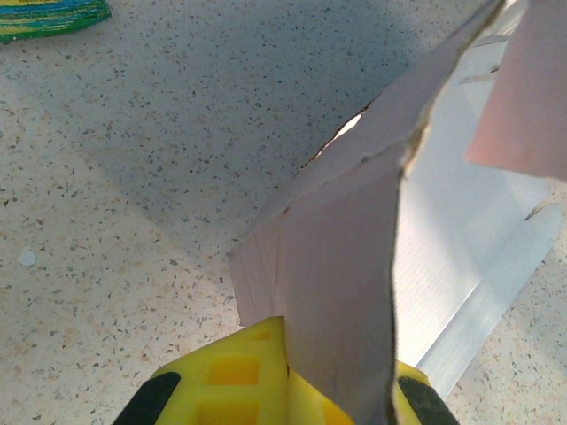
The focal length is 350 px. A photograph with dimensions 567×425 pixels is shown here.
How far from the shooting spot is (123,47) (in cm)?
22.4

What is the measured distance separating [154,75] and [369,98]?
165mm

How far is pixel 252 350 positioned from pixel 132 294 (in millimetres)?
139

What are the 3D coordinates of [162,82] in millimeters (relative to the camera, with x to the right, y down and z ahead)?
(-80, -85, 227)

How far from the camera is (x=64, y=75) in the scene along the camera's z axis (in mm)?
207

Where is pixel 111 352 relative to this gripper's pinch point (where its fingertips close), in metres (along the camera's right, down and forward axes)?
(-0.091, 0.039, 0.085)

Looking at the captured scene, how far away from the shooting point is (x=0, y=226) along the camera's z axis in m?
0.18

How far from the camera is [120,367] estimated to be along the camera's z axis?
0.582 feet

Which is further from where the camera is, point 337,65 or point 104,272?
point 337,65

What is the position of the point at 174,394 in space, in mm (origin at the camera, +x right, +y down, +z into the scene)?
(-18, 31, 57)

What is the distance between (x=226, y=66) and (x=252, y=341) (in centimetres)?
21.7

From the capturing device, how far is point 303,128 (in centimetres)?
25.2

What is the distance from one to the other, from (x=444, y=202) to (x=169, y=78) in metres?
0.21

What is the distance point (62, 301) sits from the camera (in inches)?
6.96

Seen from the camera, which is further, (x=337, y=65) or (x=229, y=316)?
(x=337, y=65)

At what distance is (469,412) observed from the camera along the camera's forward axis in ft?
0.77

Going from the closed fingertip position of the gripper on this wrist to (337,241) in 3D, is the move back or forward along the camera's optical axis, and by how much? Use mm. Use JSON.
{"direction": "back", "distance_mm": 31}

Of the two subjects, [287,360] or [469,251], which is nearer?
[287,360]

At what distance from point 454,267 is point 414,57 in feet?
0.62

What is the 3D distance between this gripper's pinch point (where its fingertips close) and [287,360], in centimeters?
2.5

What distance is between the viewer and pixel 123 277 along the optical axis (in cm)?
18.9

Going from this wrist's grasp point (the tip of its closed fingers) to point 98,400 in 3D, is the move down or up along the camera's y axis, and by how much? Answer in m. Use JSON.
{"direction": "down", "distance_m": 0.060}

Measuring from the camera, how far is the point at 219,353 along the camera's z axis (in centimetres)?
7.1

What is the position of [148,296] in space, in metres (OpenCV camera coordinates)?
(-0.075, 0.047, 0.191)

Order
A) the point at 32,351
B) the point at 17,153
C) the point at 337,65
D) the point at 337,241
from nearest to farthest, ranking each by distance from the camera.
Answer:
the point at 337,241 → the point at 32,351 → the point at 17,153 → the point at 337,65

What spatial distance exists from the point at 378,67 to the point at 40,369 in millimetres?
310

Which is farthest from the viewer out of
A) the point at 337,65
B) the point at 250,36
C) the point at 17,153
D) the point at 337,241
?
the point at 337,65
